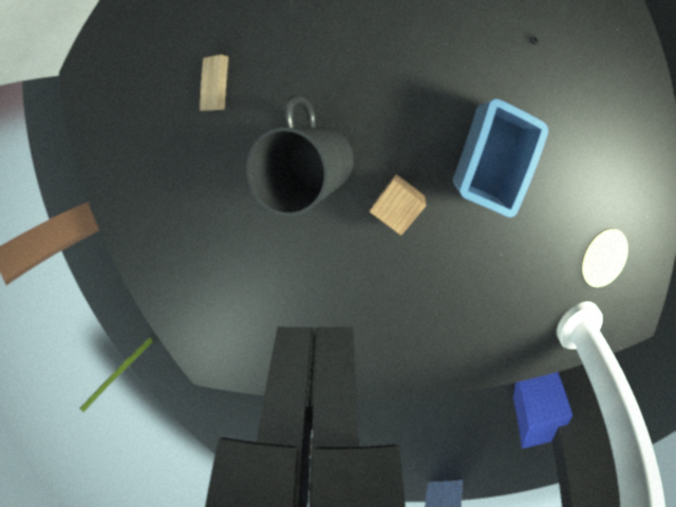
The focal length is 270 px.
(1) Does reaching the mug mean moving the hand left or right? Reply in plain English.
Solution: Should be left.
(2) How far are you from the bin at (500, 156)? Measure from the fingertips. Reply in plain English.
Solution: The gap is 0.308 m.
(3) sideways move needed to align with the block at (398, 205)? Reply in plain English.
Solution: 0.078 m to the right, more or less.
